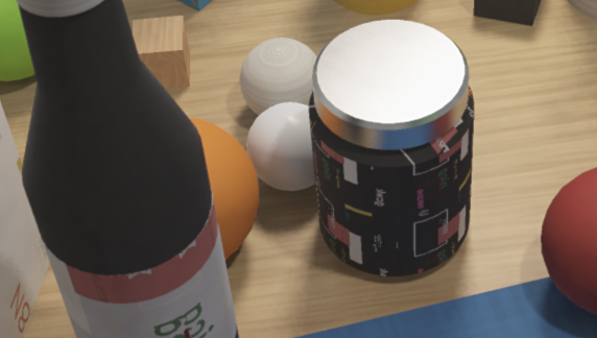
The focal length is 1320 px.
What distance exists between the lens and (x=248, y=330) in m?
0.553

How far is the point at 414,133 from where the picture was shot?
498 millimetres

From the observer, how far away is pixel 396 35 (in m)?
0.526

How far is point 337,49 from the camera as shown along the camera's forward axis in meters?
0.523

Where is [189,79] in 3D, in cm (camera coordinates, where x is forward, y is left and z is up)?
(65.4, 5.4, 4.4)

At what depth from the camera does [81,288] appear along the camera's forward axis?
443mm

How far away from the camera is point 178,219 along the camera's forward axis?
0.425 meters

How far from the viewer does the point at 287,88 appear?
0.604 m

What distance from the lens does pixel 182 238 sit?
0.432m

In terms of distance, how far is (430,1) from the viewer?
2.239 ft
